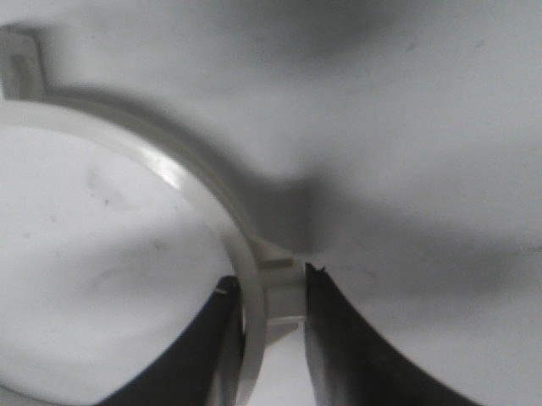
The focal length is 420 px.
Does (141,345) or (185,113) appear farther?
(141,345)

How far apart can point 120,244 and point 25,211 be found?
0.03m

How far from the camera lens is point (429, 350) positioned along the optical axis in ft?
0.50

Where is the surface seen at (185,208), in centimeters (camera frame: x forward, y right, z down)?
(13.2, -2.6, 0.5)

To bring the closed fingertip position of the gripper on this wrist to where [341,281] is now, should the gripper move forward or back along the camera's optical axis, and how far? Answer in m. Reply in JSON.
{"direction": "forward", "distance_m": 0.027}

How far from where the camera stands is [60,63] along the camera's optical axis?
0.12 meters

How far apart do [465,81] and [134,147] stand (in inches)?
3.82

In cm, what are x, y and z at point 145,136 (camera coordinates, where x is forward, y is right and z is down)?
(11.2, -3.3, -1.5)

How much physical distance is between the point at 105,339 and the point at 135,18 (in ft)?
0.35

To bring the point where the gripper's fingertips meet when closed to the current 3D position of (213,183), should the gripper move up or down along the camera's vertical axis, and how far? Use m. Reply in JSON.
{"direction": "up", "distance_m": 0.035}

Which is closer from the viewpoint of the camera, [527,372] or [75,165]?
[75,165]

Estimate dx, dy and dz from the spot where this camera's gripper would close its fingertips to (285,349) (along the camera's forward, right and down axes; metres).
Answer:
(0.035, 0.003, 0.025)

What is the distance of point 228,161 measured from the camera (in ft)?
0.42

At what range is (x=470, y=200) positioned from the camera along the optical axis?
0.14 metres

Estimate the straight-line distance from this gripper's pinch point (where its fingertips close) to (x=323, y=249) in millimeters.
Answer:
30

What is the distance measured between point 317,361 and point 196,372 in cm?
3.6

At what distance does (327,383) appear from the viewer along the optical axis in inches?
3.36

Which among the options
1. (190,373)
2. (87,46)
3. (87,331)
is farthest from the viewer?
(87,331)

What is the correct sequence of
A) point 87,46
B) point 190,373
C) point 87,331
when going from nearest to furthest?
1. point 190,373
2. point 87,46
3. point 87,331

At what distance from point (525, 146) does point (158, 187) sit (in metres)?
0.12

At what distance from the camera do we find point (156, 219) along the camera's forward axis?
13.4 cm

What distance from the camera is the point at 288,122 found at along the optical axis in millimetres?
126

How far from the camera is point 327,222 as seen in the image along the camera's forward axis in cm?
13.6

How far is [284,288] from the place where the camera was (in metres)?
0.12

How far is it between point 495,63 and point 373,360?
97mm

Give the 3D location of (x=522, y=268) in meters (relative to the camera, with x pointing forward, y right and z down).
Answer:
(0.144, 0.087, 0.026)
